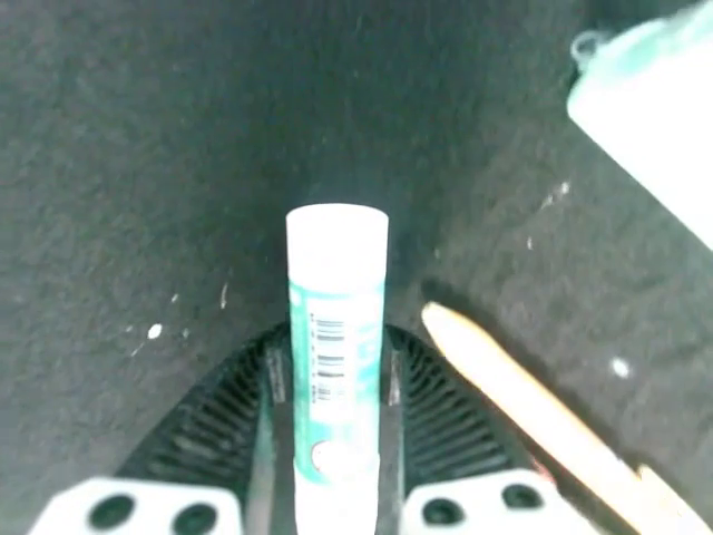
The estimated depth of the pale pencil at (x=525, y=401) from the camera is 138 mm.
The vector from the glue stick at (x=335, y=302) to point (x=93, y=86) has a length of 75 mm.
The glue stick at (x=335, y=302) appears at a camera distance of 114 mm.
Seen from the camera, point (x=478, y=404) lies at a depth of 103 mm.
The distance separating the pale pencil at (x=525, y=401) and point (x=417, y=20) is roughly 101 mm.
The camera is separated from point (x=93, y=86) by 116 mm.
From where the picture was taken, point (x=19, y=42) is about 112 mm away.
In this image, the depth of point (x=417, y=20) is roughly 113 mm.
